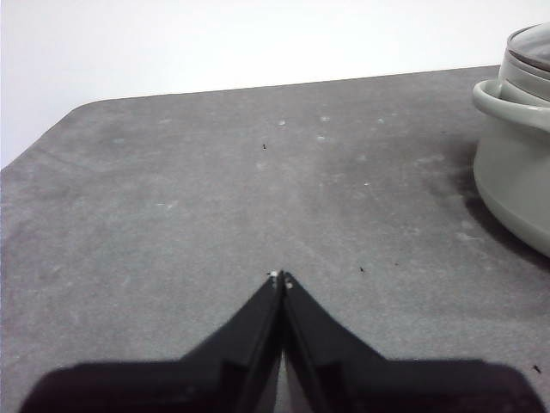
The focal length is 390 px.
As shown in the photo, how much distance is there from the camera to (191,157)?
504 mm

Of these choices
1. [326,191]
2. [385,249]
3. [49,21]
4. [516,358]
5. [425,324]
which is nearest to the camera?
[516,358]

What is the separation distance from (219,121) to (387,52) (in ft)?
1.188

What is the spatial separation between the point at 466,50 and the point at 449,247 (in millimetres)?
584

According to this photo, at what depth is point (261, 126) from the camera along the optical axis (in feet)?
1.885

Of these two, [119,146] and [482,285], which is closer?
[482,285]

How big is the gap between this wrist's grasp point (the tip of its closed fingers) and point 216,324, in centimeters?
15.9

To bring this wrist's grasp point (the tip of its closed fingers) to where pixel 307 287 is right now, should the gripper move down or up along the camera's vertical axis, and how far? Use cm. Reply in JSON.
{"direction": "down", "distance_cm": 3.5}

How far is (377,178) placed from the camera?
42.6cm

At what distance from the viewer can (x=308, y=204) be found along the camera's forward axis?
1.294 ft

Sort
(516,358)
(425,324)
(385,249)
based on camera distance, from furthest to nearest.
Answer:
(385,249) > (425,324) > (516,358)

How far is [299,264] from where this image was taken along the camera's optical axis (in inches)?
12.63

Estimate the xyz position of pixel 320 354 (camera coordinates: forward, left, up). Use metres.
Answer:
(0.080, -0.008, -0.030)

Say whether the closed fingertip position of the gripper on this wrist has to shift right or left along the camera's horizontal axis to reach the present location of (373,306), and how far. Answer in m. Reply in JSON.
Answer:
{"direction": "right", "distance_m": 0.066}

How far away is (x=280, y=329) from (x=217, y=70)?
0.686 meters

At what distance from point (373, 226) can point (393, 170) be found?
10.8 centimetres

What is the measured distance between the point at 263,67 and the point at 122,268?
51.9 cm

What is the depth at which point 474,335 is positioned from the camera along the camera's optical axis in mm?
253

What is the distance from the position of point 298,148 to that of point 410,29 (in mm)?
396

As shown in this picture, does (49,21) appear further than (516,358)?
Yes

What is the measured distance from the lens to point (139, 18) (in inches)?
26.41

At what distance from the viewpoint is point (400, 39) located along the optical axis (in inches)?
28.75

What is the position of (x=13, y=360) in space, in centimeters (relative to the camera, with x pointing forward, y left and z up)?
(26.1, 18.0, -10.3)

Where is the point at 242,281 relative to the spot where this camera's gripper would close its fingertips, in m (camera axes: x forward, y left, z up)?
(0.175, 0.030, -0.032)

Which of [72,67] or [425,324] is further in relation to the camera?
[72,67]

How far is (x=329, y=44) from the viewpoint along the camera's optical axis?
72.2 cm

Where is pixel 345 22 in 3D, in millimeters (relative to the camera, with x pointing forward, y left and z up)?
(704, -116, 330)
